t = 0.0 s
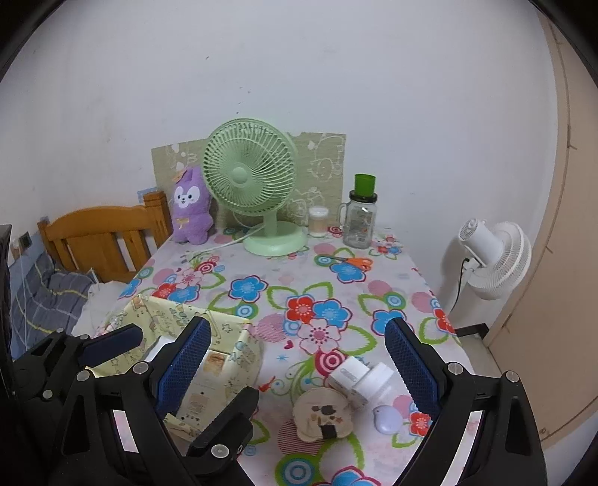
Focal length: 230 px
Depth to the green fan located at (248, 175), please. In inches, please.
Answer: roughly 16.4 inches
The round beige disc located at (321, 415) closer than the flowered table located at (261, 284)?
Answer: yes
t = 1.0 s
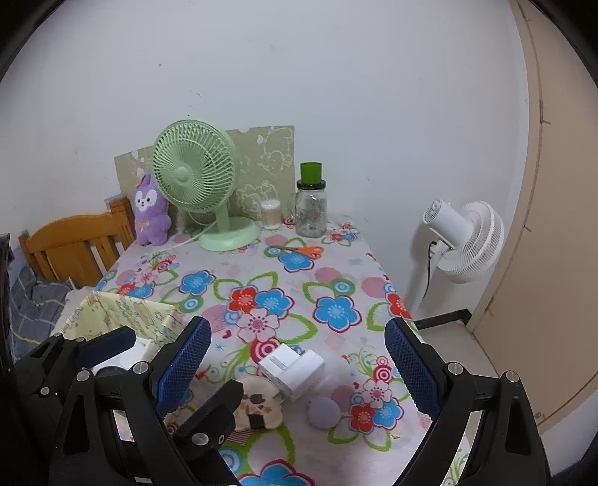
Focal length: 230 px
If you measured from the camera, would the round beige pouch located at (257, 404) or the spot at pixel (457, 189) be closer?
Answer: the round beige pouch located at (257, 404)
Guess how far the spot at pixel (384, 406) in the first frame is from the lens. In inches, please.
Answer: roughly 9.3 inches
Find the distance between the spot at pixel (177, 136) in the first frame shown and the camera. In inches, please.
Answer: roughly 21.9 inches
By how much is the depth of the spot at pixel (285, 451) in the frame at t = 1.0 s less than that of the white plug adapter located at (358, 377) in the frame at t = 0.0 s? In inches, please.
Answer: 3.1 inches
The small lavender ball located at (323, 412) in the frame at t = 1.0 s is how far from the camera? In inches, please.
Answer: roughly 9.0 inches
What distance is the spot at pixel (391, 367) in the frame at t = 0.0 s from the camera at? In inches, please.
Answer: roughly 11.7 inches
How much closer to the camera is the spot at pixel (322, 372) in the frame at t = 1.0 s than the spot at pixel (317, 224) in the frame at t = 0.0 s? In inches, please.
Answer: 13.9 inches
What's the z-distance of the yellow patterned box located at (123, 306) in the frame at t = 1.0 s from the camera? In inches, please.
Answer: roughly 10.5 inches
